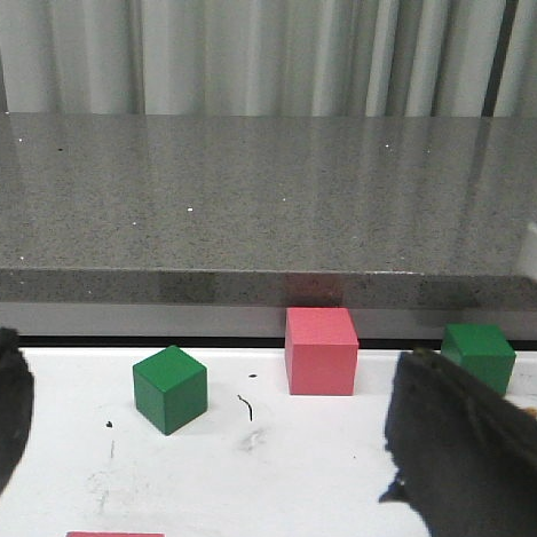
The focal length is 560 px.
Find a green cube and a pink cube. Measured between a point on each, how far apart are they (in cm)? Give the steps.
Green cube: pixel (171, 380), depth ≈ 47.8 cm
Pink cube: pixel (321, 340), depth ≈ 50.9 cm
Difference across the image ≈ 13.6 cm
Depth difference = 50.9 − 47.8 = 3.1 cm
Distance = √(difference across the image² + depth difference²) = √(13.6² + 3.1²) = 13.9 cm
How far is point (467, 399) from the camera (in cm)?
8.2
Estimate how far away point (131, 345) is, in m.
0.604
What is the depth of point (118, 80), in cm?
112.8
